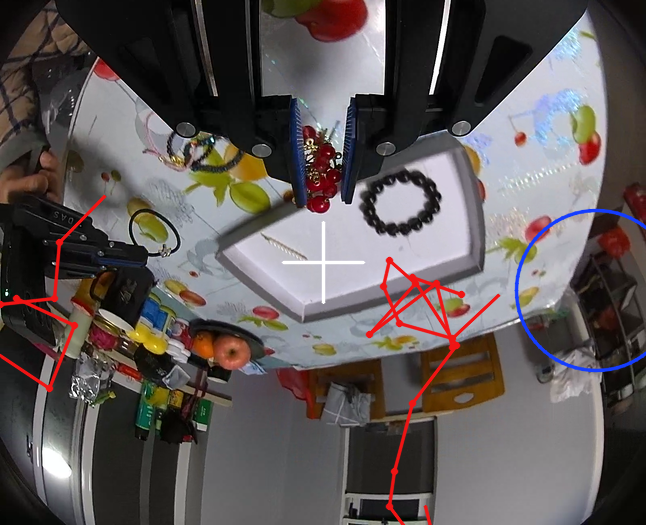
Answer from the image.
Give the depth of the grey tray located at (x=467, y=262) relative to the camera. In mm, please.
299
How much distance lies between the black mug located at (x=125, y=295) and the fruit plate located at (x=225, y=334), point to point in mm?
245
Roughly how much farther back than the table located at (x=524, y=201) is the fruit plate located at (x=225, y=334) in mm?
281
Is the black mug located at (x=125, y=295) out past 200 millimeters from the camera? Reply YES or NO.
YES
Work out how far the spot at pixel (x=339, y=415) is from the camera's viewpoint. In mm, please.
1089
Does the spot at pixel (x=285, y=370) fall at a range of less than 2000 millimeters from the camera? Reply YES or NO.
YES
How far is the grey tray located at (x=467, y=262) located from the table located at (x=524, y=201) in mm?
117
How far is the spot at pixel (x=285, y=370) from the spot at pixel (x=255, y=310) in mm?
899
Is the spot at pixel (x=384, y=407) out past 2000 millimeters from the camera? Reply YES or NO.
NO
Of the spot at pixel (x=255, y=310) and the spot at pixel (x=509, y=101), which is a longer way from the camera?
spot at pixel (x=255, y=310)
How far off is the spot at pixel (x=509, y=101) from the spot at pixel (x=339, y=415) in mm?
1341
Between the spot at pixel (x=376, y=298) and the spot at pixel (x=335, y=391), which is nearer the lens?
spot at pixel (x=376, y=298)
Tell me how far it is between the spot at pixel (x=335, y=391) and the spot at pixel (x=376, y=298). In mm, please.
1004
